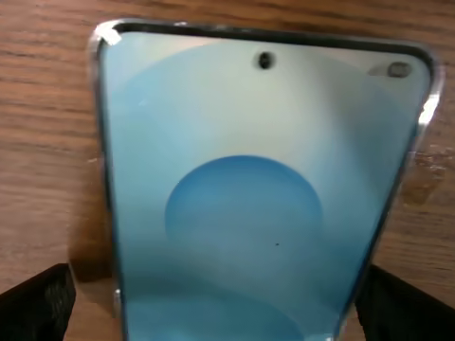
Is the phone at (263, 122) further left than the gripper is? No
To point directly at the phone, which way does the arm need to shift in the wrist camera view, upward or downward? Direction: up.
